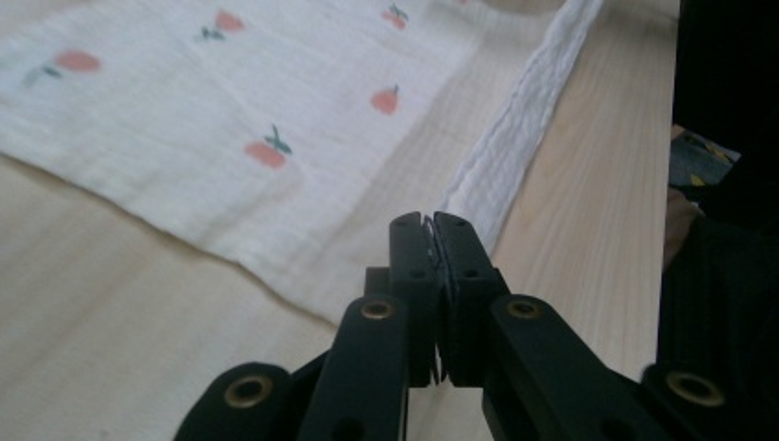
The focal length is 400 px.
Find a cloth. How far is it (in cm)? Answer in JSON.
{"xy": [270, 124], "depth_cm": 18.9}
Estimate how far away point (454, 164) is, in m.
0.203
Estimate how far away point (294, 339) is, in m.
0.141
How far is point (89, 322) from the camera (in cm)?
12.8
